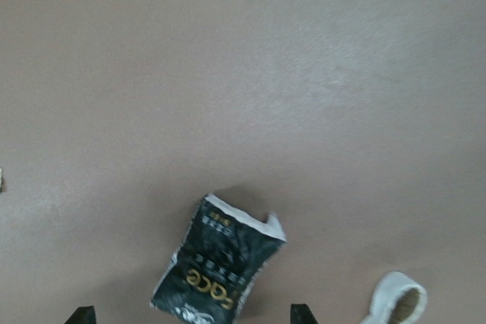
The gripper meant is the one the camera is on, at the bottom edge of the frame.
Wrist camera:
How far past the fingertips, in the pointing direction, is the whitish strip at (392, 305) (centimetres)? It's 3.3 centimeters.
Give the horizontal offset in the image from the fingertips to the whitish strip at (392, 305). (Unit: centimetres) Roughly 11.9 centimeters to the right for the whitish strip at (392, 305).
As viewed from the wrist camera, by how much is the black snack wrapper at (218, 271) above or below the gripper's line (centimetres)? The black snack wrapper at (218, 271) is 1.0 centimeters up.
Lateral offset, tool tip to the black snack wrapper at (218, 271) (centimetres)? Roughly 1.3 centimeters to the right for the black snack wrapper at (218, 271).
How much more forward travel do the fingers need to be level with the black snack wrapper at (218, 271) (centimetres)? Roughly 2.8 centimeters.
